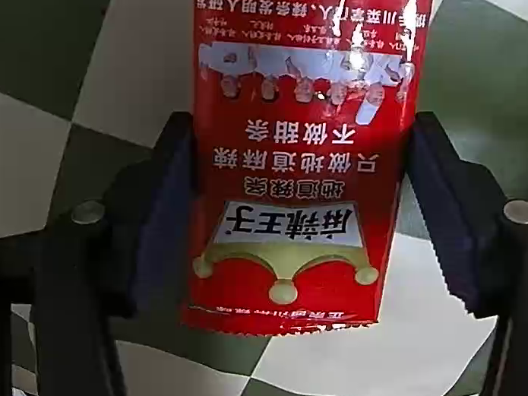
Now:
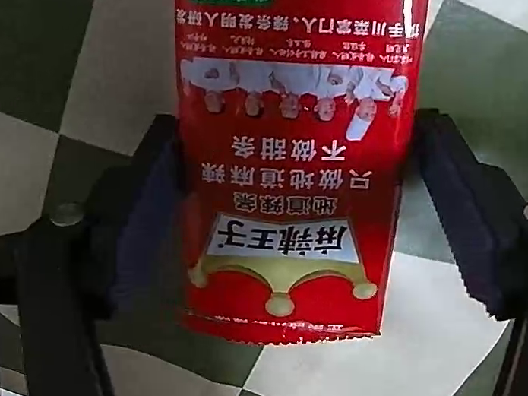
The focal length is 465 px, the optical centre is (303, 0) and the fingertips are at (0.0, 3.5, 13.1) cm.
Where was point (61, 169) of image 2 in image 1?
[73, 159]
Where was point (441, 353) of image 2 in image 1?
[441, 339]
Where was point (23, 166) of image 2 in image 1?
[33, 155]
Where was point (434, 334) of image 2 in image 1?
[432, 320]
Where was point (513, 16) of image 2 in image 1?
[512, 4]
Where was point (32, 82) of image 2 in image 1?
[46, 70]
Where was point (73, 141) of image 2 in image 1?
[85, 130]
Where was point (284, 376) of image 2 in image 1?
[289, 363]
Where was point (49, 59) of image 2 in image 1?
[67, 45]
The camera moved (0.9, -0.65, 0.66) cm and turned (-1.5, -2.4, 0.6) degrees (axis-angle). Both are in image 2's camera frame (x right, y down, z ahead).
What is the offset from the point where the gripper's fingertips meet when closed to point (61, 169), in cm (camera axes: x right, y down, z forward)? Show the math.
In image 1: (73, 159)
Lens distortion: too large to triangulate
Depth by eye ≈ 11.5 cm
Right of the camera ≈ -7.0 cm
Down from the camera ≈ 4.9 cm
From the fingertips = (right, down, depth) − fingertips = (-7.0, 4.9, 11.5) − (0.0, 3.5, 13.1) = (-7.0, 1.4, -1.6) cm
Between the fingers? no
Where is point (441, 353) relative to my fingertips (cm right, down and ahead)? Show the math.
In image 1: (441, 339)
Lens distortion: too large to triangulate
Depth by eye ≈ 12.6 cm
Right of the camera ≈ 5.0 cm
Down from the camera ≈ 12.6 cm
From the fingertips = (right, down, depth) − fingertips = (5.0, 12.6, 12.6) − (0.0, 3.5, 13.1) = (5.0, 9.1, -0.5) cm
Between the fingers? no
